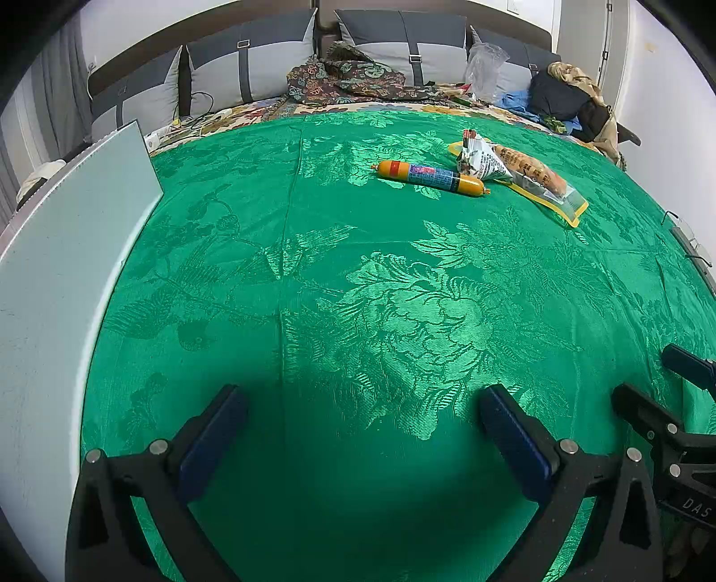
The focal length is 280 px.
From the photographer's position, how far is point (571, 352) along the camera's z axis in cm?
11.7

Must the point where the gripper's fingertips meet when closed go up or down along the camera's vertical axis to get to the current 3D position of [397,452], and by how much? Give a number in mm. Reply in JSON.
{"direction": "down", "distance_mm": 22}

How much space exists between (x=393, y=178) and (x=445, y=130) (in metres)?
0.194

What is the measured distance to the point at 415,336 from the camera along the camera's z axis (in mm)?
127

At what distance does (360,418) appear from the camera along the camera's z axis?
0.344ft

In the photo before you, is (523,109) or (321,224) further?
(523,109)

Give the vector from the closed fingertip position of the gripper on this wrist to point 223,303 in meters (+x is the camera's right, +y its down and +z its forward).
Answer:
(-0.075, -0.037, 0.008)

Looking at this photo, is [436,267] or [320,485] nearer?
[320,485]

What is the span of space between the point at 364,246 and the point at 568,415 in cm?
14.8

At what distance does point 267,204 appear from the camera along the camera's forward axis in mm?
193

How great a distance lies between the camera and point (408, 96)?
2.171ft

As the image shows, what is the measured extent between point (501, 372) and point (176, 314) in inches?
6.92

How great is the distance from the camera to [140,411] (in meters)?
0.099

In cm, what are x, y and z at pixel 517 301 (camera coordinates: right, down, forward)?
(8.9, -0.3, 13.8)

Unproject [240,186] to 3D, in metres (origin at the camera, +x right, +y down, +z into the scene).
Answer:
(-0.109, -0.110, 0.215)

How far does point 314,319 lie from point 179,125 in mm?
1102

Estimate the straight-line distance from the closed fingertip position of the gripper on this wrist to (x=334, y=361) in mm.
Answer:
19

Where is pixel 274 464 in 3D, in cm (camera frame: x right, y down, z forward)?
(-3.4, 6.2, 9.2)

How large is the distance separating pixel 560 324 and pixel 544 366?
33mm

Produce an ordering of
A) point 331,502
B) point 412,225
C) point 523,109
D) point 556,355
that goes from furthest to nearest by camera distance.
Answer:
point 523,109 → point 412,225 → point 556,355 → point 331,502

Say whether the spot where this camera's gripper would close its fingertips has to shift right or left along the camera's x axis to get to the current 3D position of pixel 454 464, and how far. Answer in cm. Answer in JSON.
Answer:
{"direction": "right", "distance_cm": 3.8}

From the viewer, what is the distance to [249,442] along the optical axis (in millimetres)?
97

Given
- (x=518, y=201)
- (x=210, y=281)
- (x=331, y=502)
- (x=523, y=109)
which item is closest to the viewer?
(x=331, y=502)

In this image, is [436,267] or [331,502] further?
[436,267]

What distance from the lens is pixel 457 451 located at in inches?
3.74

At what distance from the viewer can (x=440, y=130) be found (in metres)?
0.309

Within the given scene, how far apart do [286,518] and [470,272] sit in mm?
154
